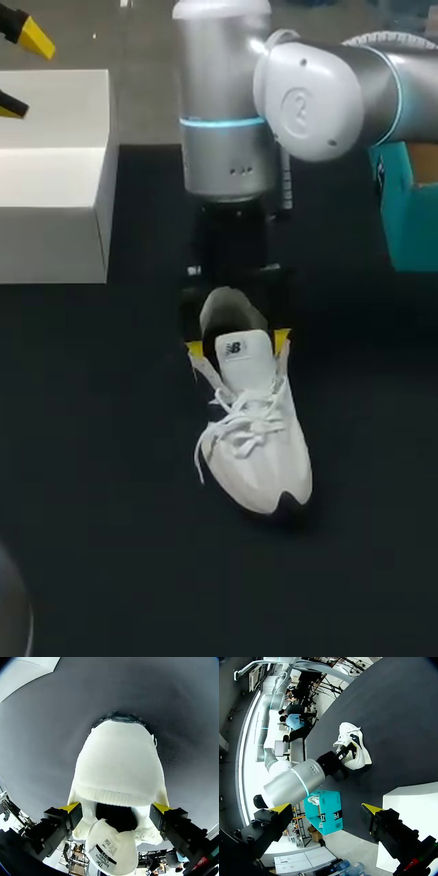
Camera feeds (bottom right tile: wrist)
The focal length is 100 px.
**Estimate the real-world distance between the surface at (340,785) and the shoe at (362,754). Round it. Spell it out.**
Twenty-nine centimetres.

**Estimate the real-world distance between the surface at (325,689) and the surface at (373,720). Round it. Spell it out.**
Two hundred ninety-one centimetres.

**Estimate the real-world distance between the surface at (292,733) and the surface at (340,832). Round it. Spell it out.**
Two hundred sixty centimetres.

**Estimate the real-world distance between the surface at (321,741) and the surface at (291,699). Round it. Spell it out.**
Three hundred six centimetres.

**From where the camera stands, is the surface at (325,689) or the shoe at (362,754) closer?**
The shoe at (362,754).

**Identify the one closer to the camera: the surface at (340,832) or the surface at (373,720).**
The surface at (373,720).

**Say the depth of the surface at (292,733). Round it. Spell it out.**
Two hundred nine centimetres.

**Estimate depth: the surface at (340,785). Round it. Spell it out.**
Sixty-three centimetres.

